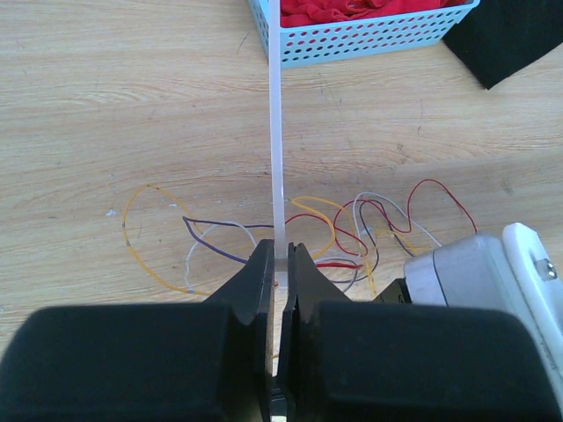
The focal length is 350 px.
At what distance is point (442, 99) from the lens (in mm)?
499

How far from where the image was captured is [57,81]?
41.1 centimetres

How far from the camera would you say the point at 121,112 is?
16.30 inches

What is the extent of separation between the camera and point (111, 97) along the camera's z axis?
41.7 centimetres

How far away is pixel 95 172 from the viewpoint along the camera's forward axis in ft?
1.278

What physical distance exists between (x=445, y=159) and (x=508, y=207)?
107 mm

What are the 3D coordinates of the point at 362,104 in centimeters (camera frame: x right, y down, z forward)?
(11.2, -14.9, 47.4)

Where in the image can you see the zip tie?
[276,132]

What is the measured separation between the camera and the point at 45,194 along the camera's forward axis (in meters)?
0.374

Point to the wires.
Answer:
(352, 230)

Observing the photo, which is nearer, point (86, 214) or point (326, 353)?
point (326, 353)

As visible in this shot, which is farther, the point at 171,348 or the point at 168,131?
the point at 168,131

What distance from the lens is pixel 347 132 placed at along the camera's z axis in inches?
18.05

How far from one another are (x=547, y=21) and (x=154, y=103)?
0.629 meters

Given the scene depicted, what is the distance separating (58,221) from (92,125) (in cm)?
12.0

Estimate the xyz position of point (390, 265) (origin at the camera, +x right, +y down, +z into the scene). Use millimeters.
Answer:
(131, 66, 417)

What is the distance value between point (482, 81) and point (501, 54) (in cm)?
4.3

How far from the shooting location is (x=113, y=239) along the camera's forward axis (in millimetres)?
374

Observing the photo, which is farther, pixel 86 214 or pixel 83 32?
pixel 83 32
